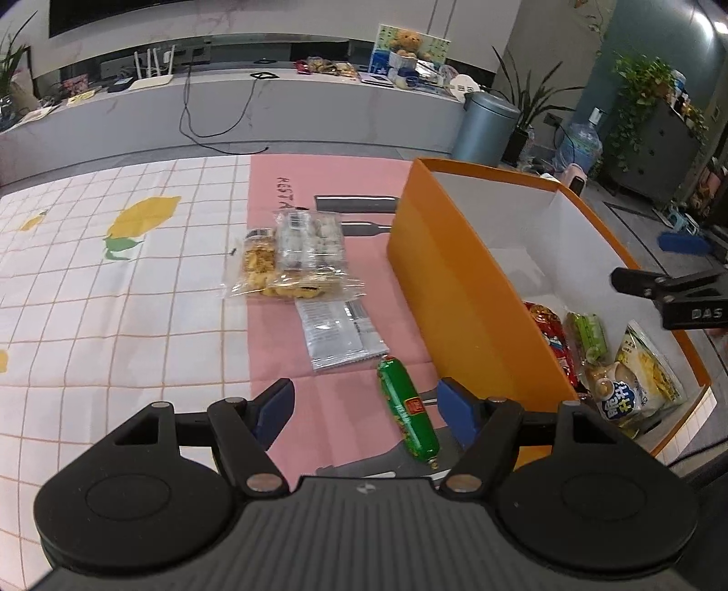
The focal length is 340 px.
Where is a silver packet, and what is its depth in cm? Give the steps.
Pixel: (339, 335)
Edges: (304, 337), (370, 320)
Span in the image = √((370 - 304)² + (337 - 320)²) = 68 px
Actual span ≈ 5.7 cm
Depth = focal length × actual span / span in the image = 340 × 5.7 / 68 = 28.5 cm
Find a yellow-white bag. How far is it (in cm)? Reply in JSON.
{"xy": [636, 386], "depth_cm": 23.2}
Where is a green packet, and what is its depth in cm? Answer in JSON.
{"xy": [588, 337], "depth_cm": 28.8}
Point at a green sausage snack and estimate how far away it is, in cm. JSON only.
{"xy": [407, 412], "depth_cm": 22.8}
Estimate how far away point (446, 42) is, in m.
1.29
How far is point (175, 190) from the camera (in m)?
0.37
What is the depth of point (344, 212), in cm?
39.5
